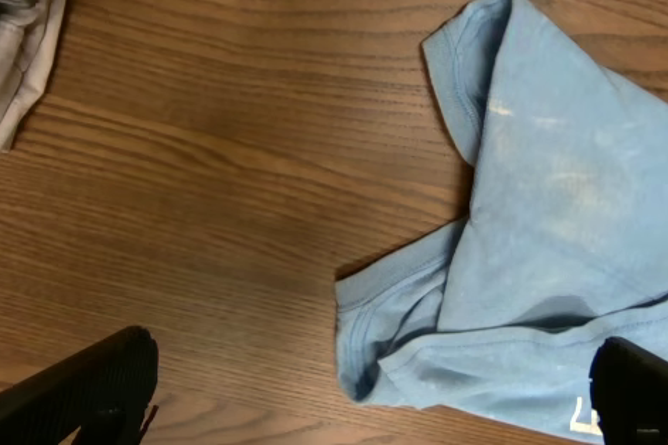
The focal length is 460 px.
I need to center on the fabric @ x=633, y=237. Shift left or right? Right.
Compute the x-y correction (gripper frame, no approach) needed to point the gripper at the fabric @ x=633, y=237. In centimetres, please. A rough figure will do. Right by 15 cm, down by 7 cm.
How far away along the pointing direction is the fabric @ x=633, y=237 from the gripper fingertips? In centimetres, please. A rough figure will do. Approximately 15 cm.
